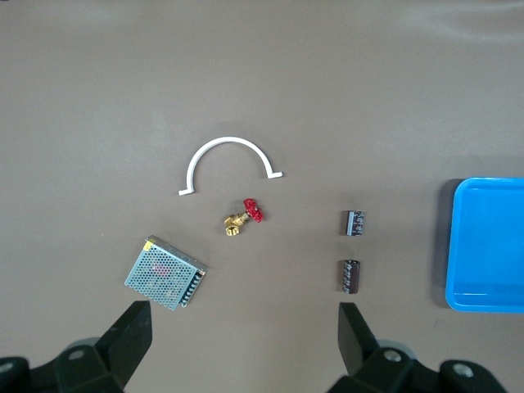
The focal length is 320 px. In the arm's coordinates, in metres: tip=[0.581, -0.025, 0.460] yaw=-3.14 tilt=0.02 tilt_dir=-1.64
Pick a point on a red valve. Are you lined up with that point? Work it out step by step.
Red valve: pixel (254, 212)
Going straight down, the gripper lands at: (259, 218)
Gap right in the image ≈ -0.009 m
Gap up in the image ≈ 0.012 m
Image right, in the arm's axes = (cos(yaw), sin(yaw)) = (cos(-3.14), sin(-3.14)) = (-1.000, -0.002)
Image up, in the arm's axes = (-sin(yaw), cos(yaw)) = (0.002, -1.000)
Move = gap right * image right + gap up * image up = -0.009 * (-1.000, -0.002) + 0.012 * (0.002, -1.000) = (0.009, -0.012) m
Target = tip + move = (0.581, -0.025) + (0.009, -0.012) = (0.590, -0.037) m
Length of the move = sqrt(0.009^2 + (-0.012)^2) = 0.015 m
Lined up (within 0.02 m)? 0.015 < 0.02, so yes
